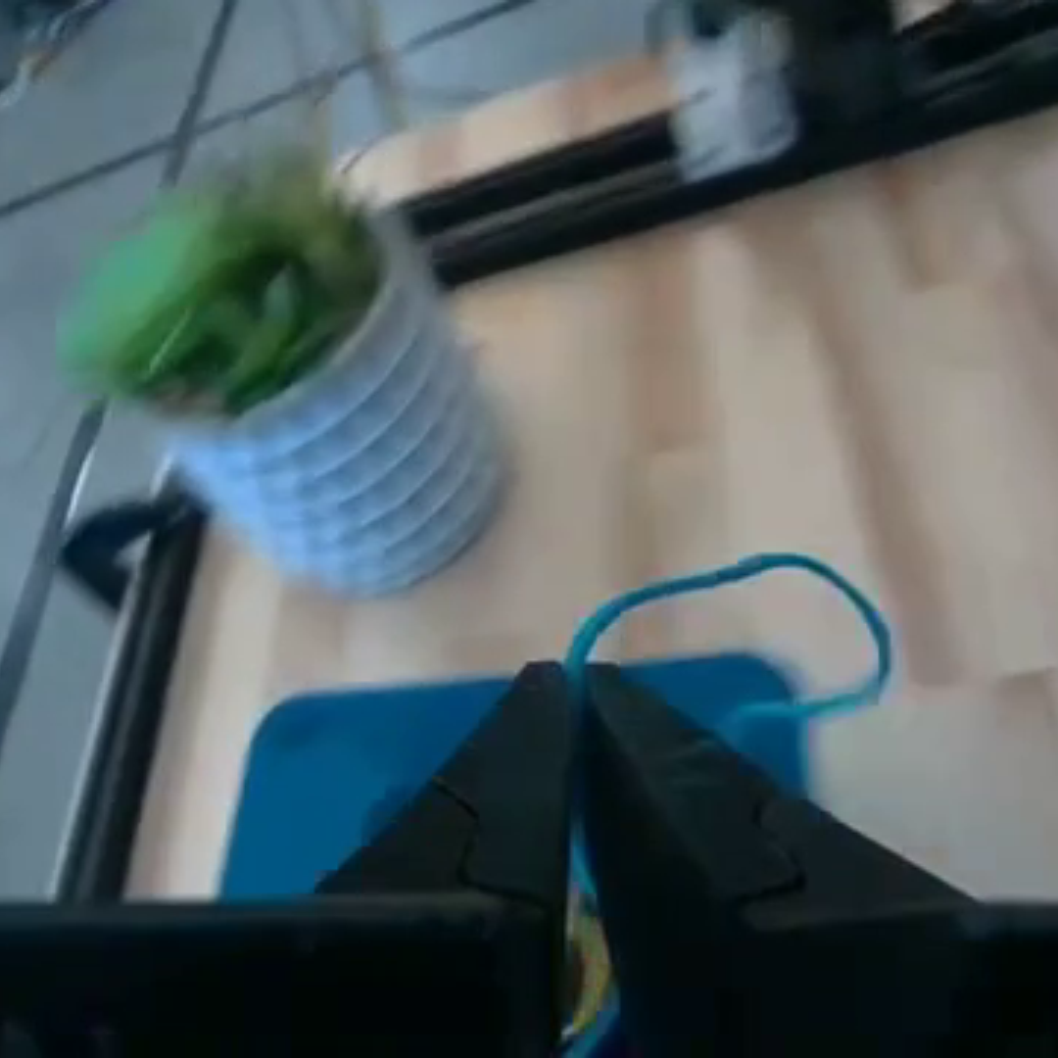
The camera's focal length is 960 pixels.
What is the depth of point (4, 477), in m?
2.147
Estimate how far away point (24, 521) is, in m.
2.021
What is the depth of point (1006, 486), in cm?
34.9
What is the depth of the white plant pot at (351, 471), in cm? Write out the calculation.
Physical size: about 11.8 cm
Edge pixels: (256, 544), (459, 344)
Size in pixels = sqrt((459 - 256)^2 + (544 - 344)^2) = 285 px
Depth = focal length * physical size / size in pixels = 960 * 11.8 / 285 = 39.7 cm
